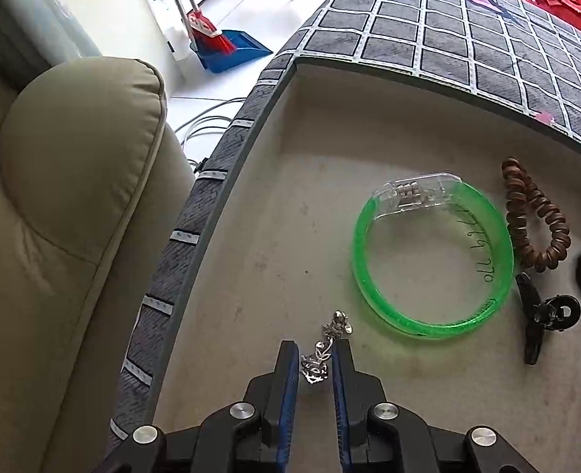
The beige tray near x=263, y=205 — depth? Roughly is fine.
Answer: 16 cm.
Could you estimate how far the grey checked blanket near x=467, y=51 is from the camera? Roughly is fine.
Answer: 20 cm.
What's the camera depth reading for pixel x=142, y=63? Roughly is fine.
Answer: 34 cm.
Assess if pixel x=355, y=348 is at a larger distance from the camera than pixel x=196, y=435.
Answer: Yep.
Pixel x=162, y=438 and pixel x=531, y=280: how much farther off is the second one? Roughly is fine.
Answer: 6 cm.
